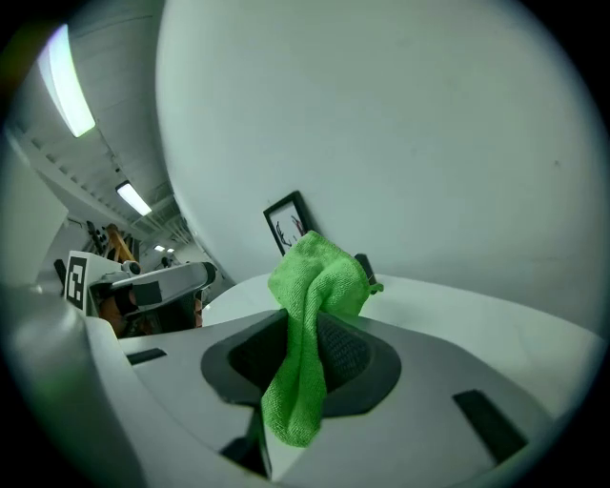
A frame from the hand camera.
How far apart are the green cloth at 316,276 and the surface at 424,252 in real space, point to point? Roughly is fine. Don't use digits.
One hundred eighty-four millimetres.
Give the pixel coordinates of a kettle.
No kettle in view.
